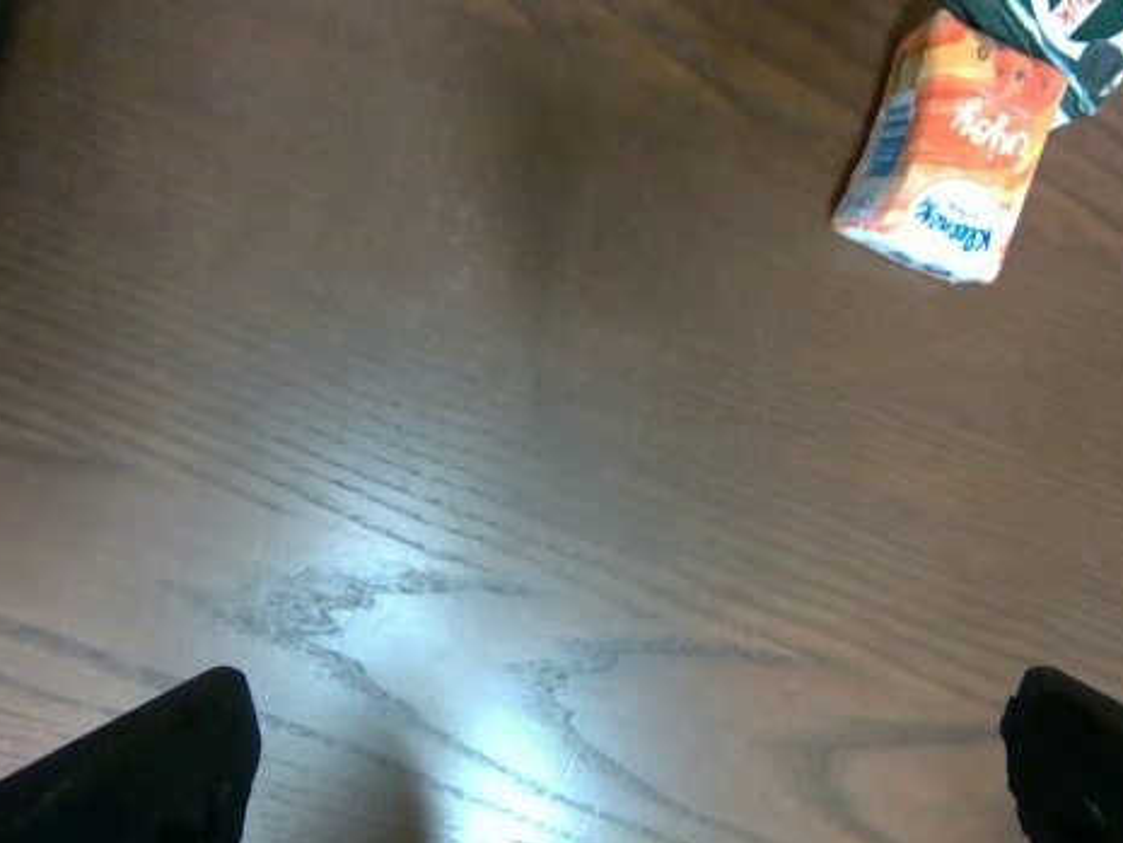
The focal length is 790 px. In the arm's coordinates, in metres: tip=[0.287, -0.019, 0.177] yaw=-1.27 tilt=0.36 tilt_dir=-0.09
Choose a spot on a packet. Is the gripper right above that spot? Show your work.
Packet: at (1097, 37)
Spot straight below the gripper: (544, 469)
Gap right in the image ≈ 0.179 m
Gap up in the image ≈ 0.145 m
Image right, in the arm's axes = (cos(yaw), sin(yaw)) = (cos(-1.27), sin(-1.27)) = (0.296, -0.955)
Image up, in the arm's axes = (-sin(yaw), cos(yaw)) = (0.955, 0.296)
Move = gap right · image right + gap up · image up = 0.179 · (0.296, -0.955) + 0.145 · (0.955, 0.296) = (0.191, -0.128) m
Goal = tip + move = (0.287, -0.019) + (0.191, -0.128) = (0.478, -0.147) m
Length of the move = √(0.191² + (-0.128)²) = 0.230 m
Lined up (within 0.02 m)? 0.230 ≥ 0.02, so no
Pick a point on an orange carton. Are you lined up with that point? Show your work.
Orange carton: at (933, 204)
Spot straight below the gripper: (544, 469)
Gap right in the image ≈ 0.123 m
Gap up in the image ≈ 0.091 m
Image right, in the arm's axes = (cos(yaw), sin(yaw)) = (cos(-1.27), sin(-1.27)) = (0.296, -0.955)
Image up, in the arm's axes = (-sin(yaw), cos(yaw)) = (0.955, 0.296)
Move = gap right · image right + gap up · image up = 0.123 · (0.296, -0.955) + 0.091 · (0.955, 0.296) = (0.123, -0.091) m
Goal = tip + move = (0.287, -0.019) + (0.123, -0.091) = (0.410, -0.110) m
Length of the move = √(0.123² + (-0.091)²) = 0.153 m
Lined up (within 0.02 m)? 0.153 ≥ 0.02, so no
